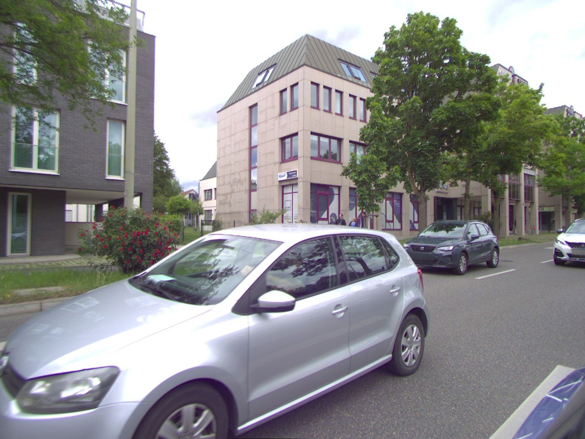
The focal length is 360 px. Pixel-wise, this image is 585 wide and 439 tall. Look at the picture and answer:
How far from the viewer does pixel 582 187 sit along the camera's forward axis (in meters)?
32.8

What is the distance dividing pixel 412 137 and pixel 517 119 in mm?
8180

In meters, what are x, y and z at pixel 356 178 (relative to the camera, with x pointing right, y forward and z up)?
(2.56, 14.84, 1.58)

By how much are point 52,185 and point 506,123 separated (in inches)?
919

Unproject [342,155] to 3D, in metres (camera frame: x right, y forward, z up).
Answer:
(3.52, 26.07, 4.35)

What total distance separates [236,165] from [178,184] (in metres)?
45.3

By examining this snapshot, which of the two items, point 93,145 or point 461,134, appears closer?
point 93,145

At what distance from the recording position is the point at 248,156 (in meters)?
28.8

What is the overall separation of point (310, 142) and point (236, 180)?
22.7ft

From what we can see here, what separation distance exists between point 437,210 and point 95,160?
2798 centimetres

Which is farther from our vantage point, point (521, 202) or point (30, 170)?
point (521, 202)

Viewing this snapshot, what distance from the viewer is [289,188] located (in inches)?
998

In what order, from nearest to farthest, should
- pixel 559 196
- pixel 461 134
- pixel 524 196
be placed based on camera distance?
pixel 461 134
pixel 524 196
pixel 559 196

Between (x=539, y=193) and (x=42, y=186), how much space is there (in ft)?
146

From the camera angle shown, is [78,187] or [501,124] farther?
[501,124]

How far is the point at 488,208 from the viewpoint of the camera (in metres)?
33.1

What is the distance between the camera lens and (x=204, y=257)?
359 centimetres

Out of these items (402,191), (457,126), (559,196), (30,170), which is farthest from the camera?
(559,196)

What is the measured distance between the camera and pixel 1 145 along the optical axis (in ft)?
44.1

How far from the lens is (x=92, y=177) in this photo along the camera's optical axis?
15528 mm

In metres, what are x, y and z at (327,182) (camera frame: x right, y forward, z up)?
(2.31, 24.95, 2.46)

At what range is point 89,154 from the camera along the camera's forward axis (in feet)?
50.7

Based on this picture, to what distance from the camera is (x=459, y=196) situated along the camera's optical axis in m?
35.7
